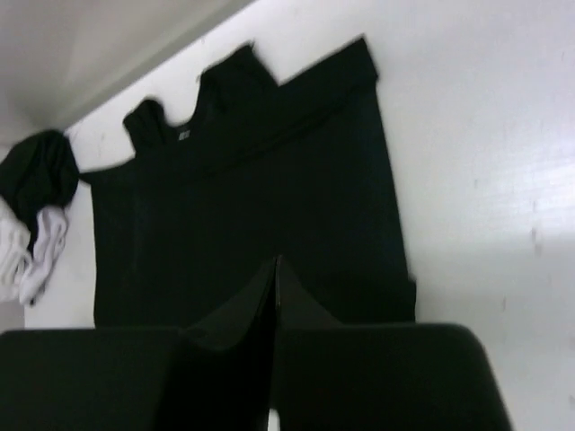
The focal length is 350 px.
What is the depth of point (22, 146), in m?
0.56
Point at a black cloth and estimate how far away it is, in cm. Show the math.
Pixel: (39, 170)
Opposite edges: (8, 204), (75, 165)
Size in pixels = √((75 − 8)² + (204 − 165)²) = 78 px
Actual size ≈ 11.7 cm
Distance = focal length × actual size / size in pixels = 350 × 11.7 / 78 = 52.5 cm
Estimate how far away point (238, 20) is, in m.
0.34
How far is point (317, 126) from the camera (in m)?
0.27
